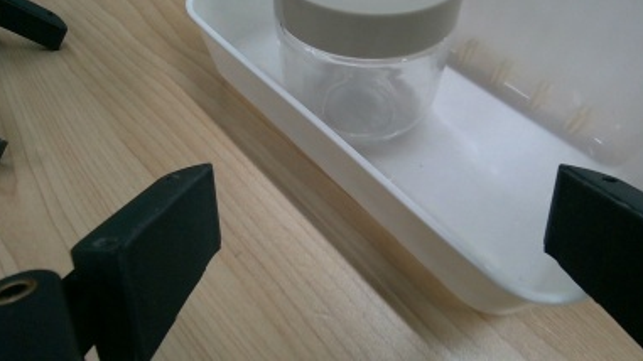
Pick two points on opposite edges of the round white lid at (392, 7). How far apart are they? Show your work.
Physical size ≈ 7.0 cm
Opposite edges: (275, 7), (459, 7)
Size in the image = 459 - 275 = 184 px
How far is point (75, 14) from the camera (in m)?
0.267
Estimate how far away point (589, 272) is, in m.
0.077
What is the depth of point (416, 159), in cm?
19.7
